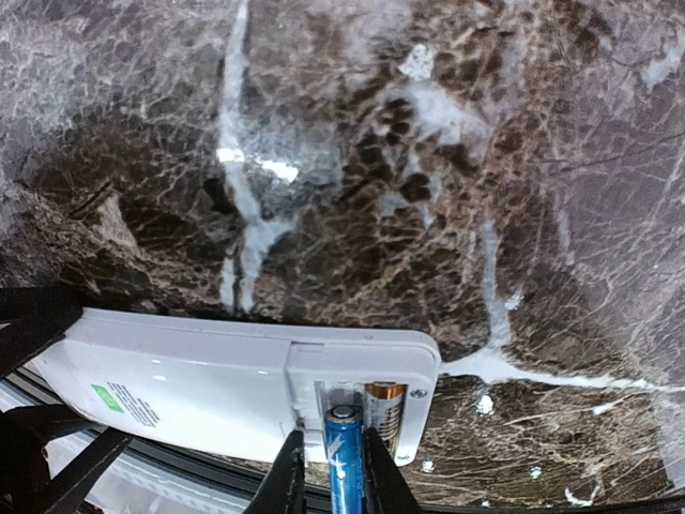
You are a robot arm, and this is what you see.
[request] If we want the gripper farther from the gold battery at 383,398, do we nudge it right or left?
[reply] left
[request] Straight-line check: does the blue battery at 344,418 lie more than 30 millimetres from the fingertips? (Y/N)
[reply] N
